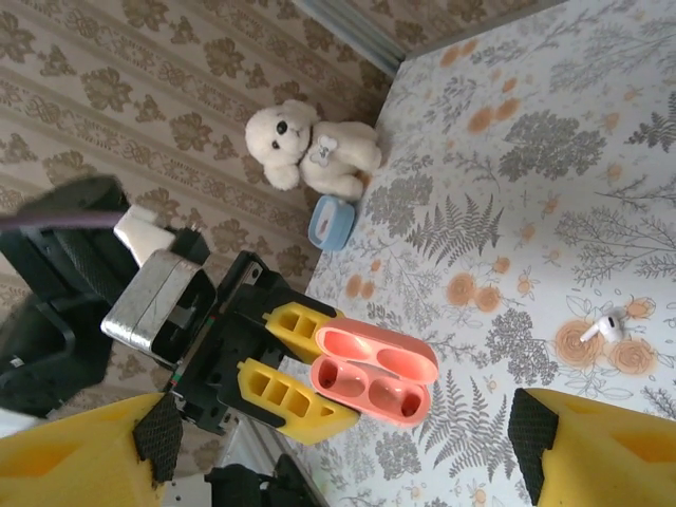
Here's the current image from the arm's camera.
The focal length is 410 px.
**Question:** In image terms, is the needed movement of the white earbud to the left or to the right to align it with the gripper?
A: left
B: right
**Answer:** A: left

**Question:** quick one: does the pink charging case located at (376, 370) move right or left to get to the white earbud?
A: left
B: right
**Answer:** B: right

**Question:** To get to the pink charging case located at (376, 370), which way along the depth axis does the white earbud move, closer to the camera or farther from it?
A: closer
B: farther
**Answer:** A: closer

